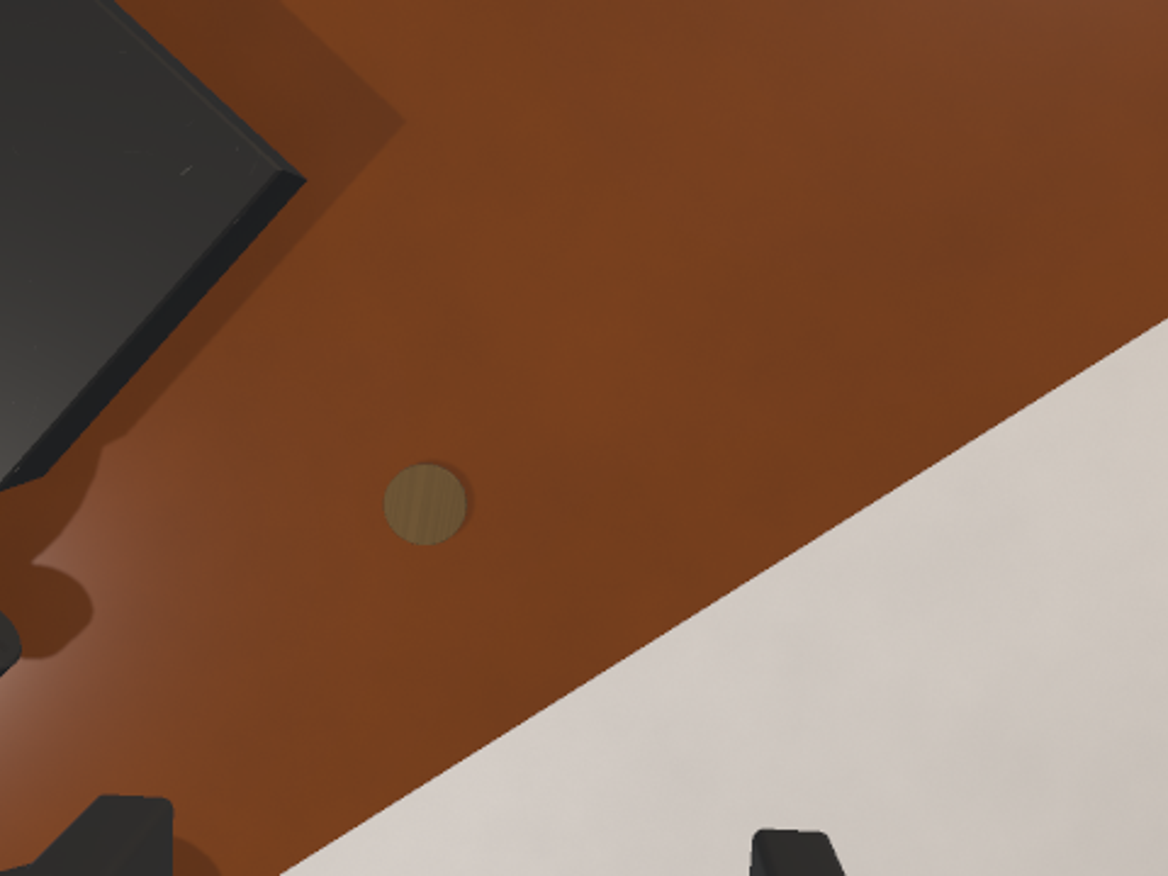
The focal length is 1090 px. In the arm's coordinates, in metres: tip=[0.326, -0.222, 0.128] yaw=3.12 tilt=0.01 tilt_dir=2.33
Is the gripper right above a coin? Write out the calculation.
Coin: at (424, 504)
Going straight down, the gripper lands at: (526, 543)
Gap right in the image ≈ -0.026 m
Gap up in the image ≈ 0.008 m
Image right, in the arm's axes = (cos(yaw), sin(yaw)) = (cos(3.12), sin(3.12)) = (-1.000, 0.022)
Image up, in the arm's axes = (-sin(yaw), cos(yaw)) = (-0.022, -1.000)
Move = gap right * image right + gap up * image up = -0.026 * (-1.000, 0.022) + 0.008 * (-0.022, -1.000) = (0.026, -0.009) m
Target = tip + move = (0.326, -0.222) + (0.026, -0.009) = (0.352, -0.231) m
Length of the move = sqrt(0.026^2 + (-0.009)^2) = 0.028 m
Lined up (within 0.02 m)? 0.028 >= 0.02, so no
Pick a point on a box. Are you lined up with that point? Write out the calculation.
Box: at (23, 212)
Going straight down, the gripper lands at: (526, 543)
Gap right in the image ≈ -0.114 m
Gap up in the image ≈ 0.073 m
Image right, in the arm's axes = (cos(yaw), sin(yaw)) = (cos(3.12), sin(3.12)) = (-1.000, 0.022)
Image up, in the arm's axes = (-sin(yaw), cos(yaw)) = (-0.022, -1.000)
Move = gap right * image right + gap up * image up = -0.114 * (-1.000, 0.022) + 0.073 * (-0.022, -1.000) = (0.112, -0.076) m
Target = tip + move = (0.326, -0.222) + (0.112, -0.076) = (0.438, -0.298) m
Length of the move = sqrt(0.112^2 + (-0.076)^2) = 0.135 m
Lined up (within 0.02 m)? 0.135 >= 0.02, so no
